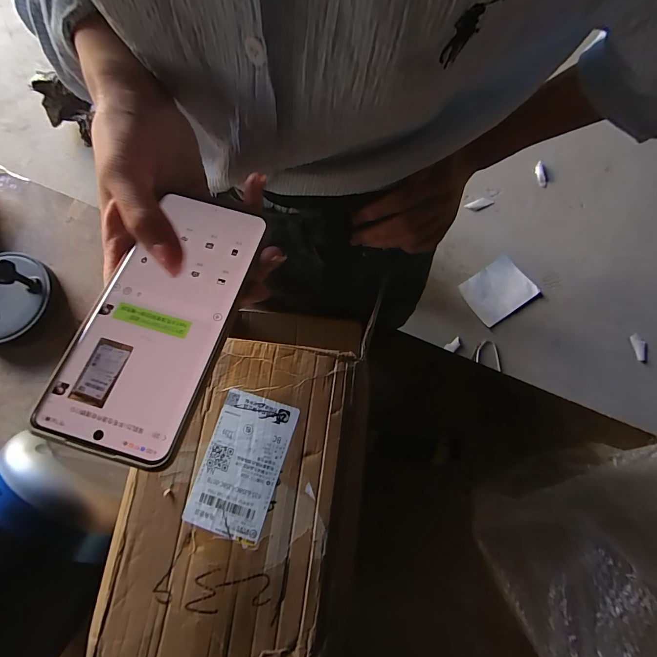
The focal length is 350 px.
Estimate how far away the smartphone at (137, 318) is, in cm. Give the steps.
Edges: (207, 201), (93, 454)
Actual size across the line of sight: about 15.4 cm
Apparent size = sqrt((207 - 93)^2 + (454 - 201)^2) = 277 px
Distance from the camera = focal length * actual size / apparent size = 350 * 15.4 / 277 = 19.5 cm
